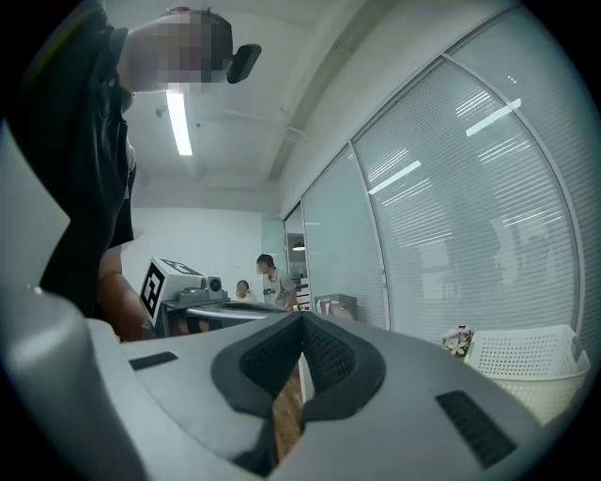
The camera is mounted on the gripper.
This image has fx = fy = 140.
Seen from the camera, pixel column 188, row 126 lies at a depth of 1.1 meters.
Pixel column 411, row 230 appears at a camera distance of 0.7 meters.
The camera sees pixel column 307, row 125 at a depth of 1.9 meters.
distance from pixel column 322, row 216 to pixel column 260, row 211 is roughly 1.7 meters
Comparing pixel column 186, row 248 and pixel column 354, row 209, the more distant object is pixel column 186, row 248.
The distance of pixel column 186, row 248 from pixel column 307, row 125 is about 3.0 meters.
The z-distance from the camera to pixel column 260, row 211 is 2.9 meters.
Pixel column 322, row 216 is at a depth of 1.6 meters.
